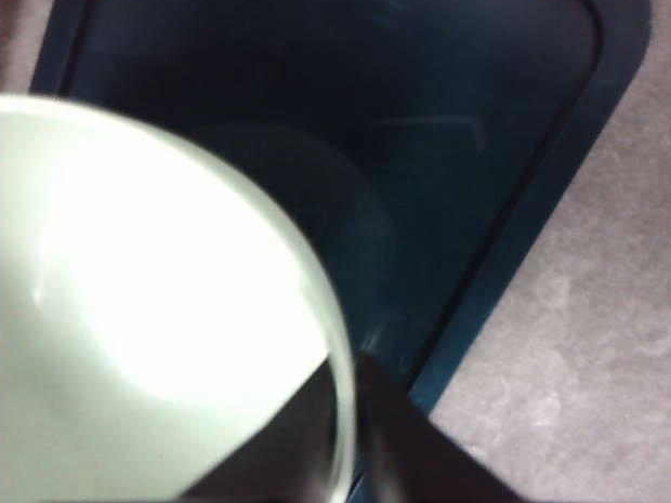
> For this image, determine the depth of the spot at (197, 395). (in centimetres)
about 15.3 cm
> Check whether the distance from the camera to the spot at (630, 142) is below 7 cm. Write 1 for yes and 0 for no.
0
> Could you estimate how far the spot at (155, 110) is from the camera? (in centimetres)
about 15.3 cm
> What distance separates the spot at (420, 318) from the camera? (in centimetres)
about 15.2 cm
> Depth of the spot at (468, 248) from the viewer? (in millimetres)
about 145 mm
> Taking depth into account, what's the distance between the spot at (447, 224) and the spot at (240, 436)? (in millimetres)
about 87 mm
